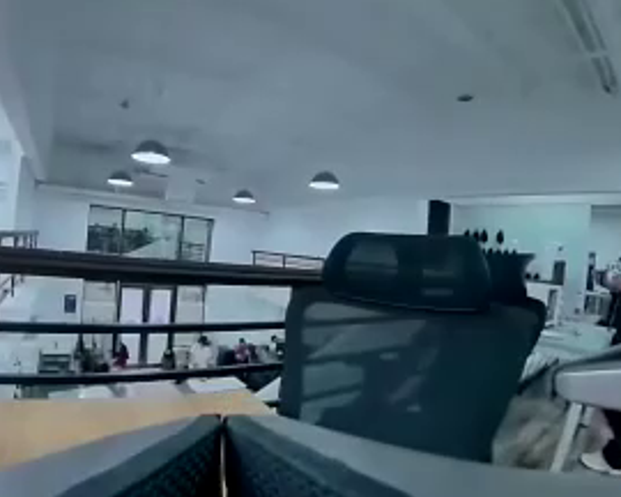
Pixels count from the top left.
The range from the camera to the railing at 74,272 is 86.2 cm.
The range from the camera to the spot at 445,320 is 71.2 cm.
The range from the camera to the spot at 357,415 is 71.9 cm.
